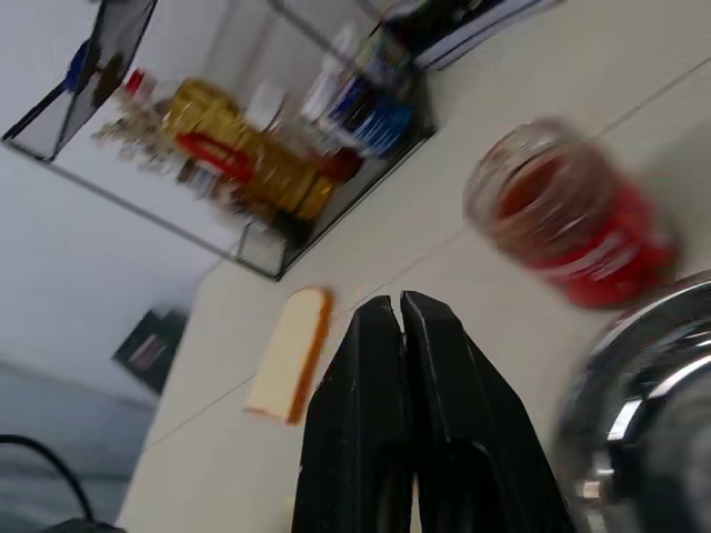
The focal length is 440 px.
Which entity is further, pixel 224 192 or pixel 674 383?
pixel 224 192

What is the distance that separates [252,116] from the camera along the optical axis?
1.698 feet

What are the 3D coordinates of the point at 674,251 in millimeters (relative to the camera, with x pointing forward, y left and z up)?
(194, -145, 7)

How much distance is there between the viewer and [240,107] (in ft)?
1.80

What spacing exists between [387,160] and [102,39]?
30.8 centimetres

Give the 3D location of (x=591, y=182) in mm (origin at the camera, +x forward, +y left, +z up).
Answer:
(179, -99, 35)

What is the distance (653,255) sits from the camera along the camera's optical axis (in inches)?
7.45

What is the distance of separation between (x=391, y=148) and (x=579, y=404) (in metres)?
0.34

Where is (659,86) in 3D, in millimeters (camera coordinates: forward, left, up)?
(245, -175, 103)

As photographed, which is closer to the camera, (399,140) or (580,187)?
(580,187)

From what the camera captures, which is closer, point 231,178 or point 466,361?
point 466,361

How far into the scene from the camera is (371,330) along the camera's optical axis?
7.7 cm

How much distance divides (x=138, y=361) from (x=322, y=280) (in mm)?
956

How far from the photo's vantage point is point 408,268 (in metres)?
0.37

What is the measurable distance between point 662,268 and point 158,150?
2.011ft

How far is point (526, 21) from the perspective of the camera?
15.60 inches

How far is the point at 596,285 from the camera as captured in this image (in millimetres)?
193

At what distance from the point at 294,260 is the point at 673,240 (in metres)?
0.45

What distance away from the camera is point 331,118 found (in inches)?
18.22

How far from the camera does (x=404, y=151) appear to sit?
46.1 cm

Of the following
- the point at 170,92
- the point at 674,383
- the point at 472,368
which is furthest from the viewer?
the point at 170,92

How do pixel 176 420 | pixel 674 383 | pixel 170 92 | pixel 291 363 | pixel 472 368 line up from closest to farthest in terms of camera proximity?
pixel 472 368 < pixel 674 383 < pixel 291 363 < pixel 170 92 < pixel 176 420

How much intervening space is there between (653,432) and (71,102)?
562mm
